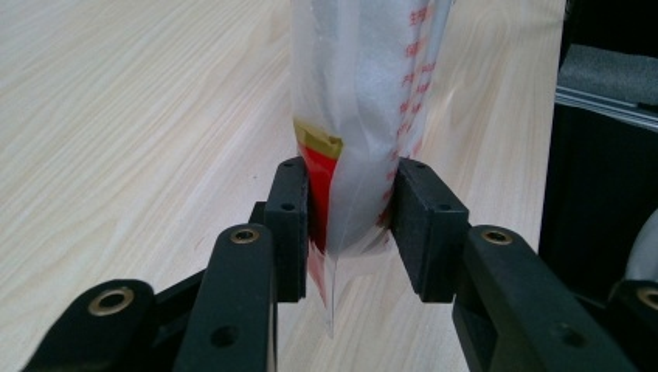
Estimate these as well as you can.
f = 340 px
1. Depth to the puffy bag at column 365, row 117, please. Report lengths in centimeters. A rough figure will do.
8 centimeters
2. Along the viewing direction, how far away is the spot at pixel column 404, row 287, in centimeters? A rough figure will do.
18 centimeters
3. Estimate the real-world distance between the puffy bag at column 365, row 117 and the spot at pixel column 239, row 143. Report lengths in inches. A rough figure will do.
7 inches
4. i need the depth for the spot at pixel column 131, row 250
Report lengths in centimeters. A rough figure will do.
20 centimeters
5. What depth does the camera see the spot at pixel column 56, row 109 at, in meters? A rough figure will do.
0.27 meters
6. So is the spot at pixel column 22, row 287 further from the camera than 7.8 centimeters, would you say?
Yes
